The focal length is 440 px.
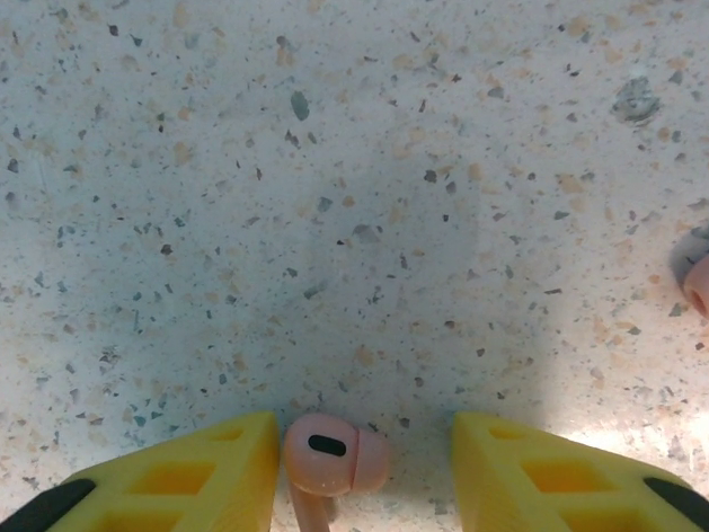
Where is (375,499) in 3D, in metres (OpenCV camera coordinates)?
(0.005, 0.051, 0.096)

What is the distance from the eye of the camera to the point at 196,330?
0.095 m

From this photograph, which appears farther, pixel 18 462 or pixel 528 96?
pixel 18 462

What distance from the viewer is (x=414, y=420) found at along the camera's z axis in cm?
9.3

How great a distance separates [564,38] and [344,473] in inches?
3.61

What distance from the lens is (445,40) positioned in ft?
0.274

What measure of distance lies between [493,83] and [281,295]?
0.059 m

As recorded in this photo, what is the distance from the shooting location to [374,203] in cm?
8.8

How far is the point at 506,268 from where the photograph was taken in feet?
0.286

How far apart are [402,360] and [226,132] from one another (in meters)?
0.059

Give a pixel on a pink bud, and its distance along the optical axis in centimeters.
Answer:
[322,455], 8.3 centimeters

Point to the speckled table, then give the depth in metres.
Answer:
(356, 165), 0.088 metres

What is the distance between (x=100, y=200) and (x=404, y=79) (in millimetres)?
68

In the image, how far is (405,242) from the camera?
0.291 feet

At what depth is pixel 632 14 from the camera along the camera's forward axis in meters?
0.080

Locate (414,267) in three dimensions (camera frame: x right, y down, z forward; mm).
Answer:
(12, 0, 89)

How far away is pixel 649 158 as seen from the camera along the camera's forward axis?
82mm
